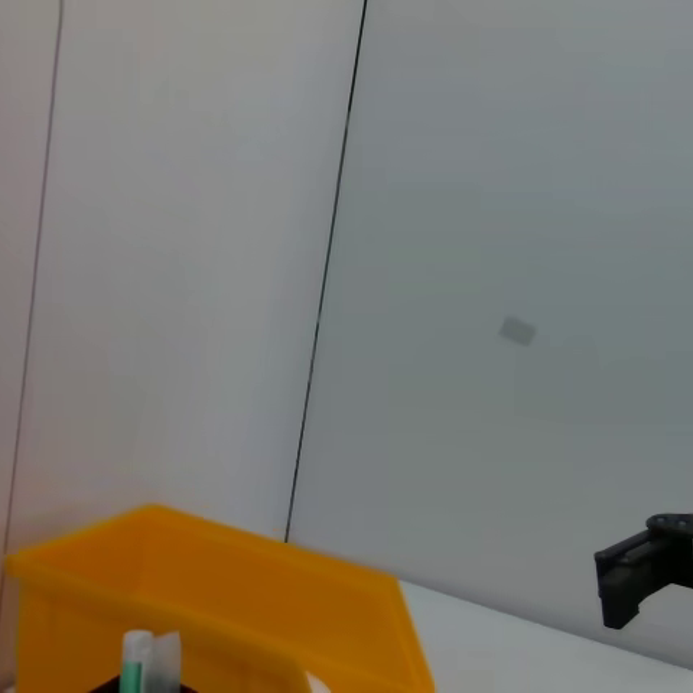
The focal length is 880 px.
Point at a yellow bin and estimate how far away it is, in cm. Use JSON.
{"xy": [211, 592], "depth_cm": 57.3}
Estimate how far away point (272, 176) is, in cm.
74.7
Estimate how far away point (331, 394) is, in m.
0.873
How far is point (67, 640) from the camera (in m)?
0.474
